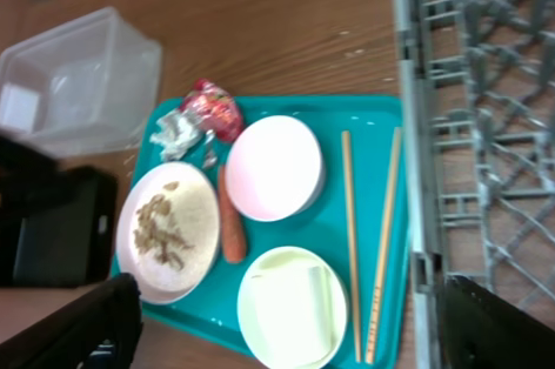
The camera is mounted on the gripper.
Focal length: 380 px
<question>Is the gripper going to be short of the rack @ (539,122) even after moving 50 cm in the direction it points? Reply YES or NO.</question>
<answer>NO</answer>
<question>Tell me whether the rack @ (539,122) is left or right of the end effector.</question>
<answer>right</answer>
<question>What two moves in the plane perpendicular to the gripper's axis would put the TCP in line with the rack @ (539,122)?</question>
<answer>right: 22.5 cm, down: 4.4 cm</answer>
